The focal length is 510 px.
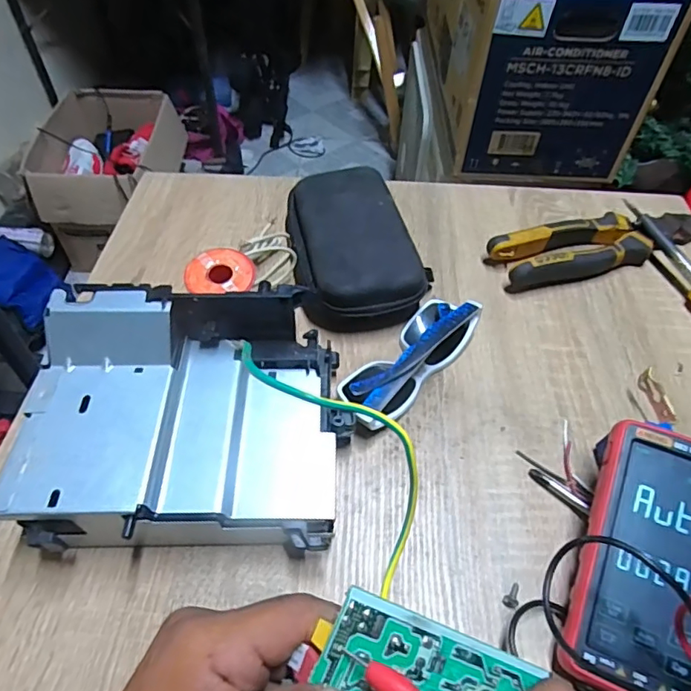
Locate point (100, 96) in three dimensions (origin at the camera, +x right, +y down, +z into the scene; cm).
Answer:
(-69.3, -70.5, 145.7)

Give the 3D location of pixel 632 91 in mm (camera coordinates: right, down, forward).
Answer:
(412, -365, 739)

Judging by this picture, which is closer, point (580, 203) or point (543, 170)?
point (580, 203)

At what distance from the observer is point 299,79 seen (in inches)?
79.67

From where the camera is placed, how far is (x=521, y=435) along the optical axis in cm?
37.7

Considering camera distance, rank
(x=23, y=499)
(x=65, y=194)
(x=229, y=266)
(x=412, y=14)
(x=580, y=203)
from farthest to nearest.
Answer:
1. (x=412, y=14)
2. (x=65, y=194)
3. (x=580, y=203)
4. (x=229, y=266)
5. (x=23, y=499)

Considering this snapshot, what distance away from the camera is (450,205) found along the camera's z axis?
540 millimetres

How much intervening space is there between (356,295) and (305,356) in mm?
72

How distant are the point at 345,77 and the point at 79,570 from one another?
2262 millimetres

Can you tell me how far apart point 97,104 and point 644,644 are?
170.0cm

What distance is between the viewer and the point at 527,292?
0.47m

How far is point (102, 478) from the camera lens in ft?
0.93

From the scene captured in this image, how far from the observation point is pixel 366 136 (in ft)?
6.26

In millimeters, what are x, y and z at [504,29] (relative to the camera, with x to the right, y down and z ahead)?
(212, -421, 686)

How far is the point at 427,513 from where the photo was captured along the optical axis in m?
0.34

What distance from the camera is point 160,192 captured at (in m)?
0.55

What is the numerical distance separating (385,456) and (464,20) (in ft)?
2.38

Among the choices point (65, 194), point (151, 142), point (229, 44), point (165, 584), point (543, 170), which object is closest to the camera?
point (165, 584)

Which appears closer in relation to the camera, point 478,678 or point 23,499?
point 478,678

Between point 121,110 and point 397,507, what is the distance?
1.52m

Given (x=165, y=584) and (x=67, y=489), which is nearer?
(x=67, y=489)

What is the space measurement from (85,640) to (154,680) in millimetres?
128

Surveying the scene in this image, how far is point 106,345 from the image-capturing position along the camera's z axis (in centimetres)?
32.8
